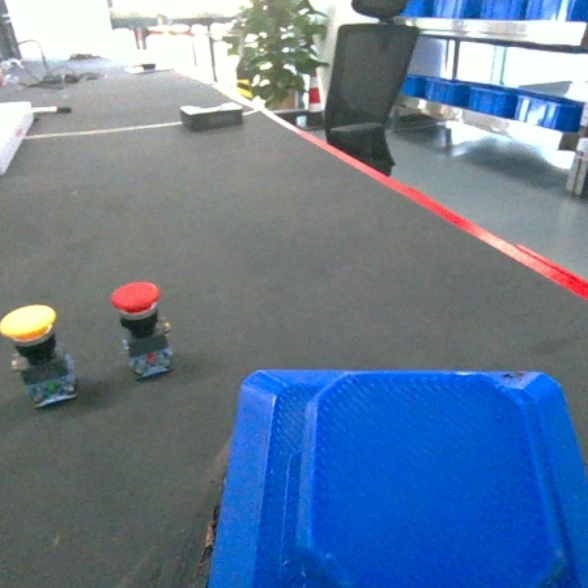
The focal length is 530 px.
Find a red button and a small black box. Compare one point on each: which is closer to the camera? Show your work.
Red button: pixel (141, 328), depth ≈ 44.2 cm
Small black box: pixel (211, 118), depth ≈ 127.8 cm
Compare the depths: 44.2 < 127.8
Closer: red button
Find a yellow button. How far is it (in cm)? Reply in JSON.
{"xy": [33, 350], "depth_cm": 41.0}
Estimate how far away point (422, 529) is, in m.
0.062
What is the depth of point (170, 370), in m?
0.474
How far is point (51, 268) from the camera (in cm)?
66.8
